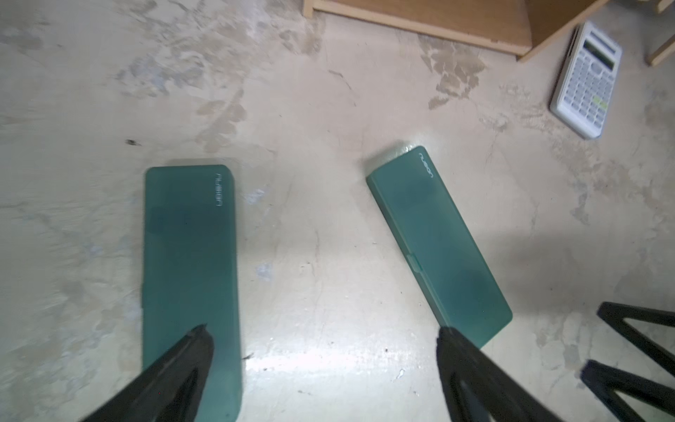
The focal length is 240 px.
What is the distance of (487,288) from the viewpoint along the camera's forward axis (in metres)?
0.25

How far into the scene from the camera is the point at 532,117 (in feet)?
1.07

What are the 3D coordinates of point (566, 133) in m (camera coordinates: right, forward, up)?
(0.342, 0.336, 0.095)

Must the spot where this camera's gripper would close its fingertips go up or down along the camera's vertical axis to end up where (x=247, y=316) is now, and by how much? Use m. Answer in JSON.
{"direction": "down", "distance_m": 0.045}

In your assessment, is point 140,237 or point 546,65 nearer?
point 140,237

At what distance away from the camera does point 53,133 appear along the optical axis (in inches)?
8.23

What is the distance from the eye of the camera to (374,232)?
0.832ft

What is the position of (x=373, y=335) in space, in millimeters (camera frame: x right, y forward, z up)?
(46, 236, -122)

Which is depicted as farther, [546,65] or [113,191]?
[546,65]

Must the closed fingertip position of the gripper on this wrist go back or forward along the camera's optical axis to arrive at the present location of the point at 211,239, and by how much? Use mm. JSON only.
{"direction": "forward", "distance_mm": 102}

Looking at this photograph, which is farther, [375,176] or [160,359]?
[375,176]

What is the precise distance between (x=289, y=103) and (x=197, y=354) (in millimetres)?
232

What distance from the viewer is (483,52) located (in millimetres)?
328

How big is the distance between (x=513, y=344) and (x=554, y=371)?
2.39 inches

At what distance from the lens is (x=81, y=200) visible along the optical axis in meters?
0.20

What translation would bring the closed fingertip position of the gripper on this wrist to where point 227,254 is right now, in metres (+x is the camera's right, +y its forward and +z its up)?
(-0.084, 0.104, 0.012)

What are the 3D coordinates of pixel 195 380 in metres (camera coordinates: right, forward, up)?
(-0.046, 0.083, -0.058)

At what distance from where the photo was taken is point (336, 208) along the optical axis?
0.25m

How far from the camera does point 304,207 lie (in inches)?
9.56

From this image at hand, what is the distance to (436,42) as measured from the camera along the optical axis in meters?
0.31

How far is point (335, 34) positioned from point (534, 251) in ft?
1.15

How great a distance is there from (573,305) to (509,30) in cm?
34.1

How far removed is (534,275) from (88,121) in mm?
501

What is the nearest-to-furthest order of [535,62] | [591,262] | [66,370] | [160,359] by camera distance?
[160,359] → [66,370] → [591,262] → [535,62]

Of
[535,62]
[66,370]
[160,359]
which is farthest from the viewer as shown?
[535,62]

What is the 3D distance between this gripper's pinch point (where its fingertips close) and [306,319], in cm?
14.2

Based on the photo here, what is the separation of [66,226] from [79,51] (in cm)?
15.7
